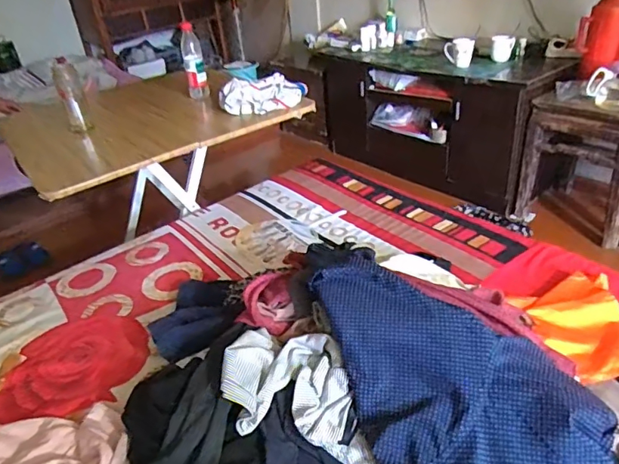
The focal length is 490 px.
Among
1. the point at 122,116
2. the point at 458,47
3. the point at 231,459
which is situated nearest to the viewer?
the point at 231,459

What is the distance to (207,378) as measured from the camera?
0.75 m

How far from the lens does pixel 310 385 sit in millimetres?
728

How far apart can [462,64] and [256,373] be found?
1.94m

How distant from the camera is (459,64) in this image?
7.355 ft

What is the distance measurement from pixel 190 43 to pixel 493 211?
5.069 feet

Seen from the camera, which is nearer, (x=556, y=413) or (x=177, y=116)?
(x=556, y=413)

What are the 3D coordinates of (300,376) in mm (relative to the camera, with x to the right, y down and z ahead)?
(-14, 218, 735)

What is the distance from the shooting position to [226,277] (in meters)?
1.17

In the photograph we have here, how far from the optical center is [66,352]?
980 millimetres

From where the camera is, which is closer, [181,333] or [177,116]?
[181,333]

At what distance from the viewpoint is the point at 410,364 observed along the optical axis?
0.69 metres

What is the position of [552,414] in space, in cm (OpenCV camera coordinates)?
(30.2, 22.8, 62.4)

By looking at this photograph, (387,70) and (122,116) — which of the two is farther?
(387,70)

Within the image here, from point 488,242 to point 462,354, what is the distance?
1.976ft

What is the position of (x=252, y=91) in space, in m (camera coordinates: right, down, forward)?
(-0.176, -0.426, 1.482)

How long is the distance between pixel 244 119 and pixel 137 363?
82.4 cm

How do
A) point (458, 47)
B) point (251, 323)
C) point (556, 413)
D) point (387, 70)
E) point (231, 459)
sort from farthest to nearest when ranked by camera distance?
point (387, 70) > point (458, 47) > point (251, 323) > point (231, 459) > point (556, 413)

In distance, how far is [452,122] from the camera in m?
2.33

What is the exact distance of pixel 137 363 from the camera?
0.94 meters

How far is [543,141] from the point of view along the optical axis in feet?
6.80

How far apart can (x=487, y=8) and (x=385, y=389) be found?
237.9cm

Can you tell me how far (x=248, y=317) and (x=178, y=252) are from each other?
0.47m
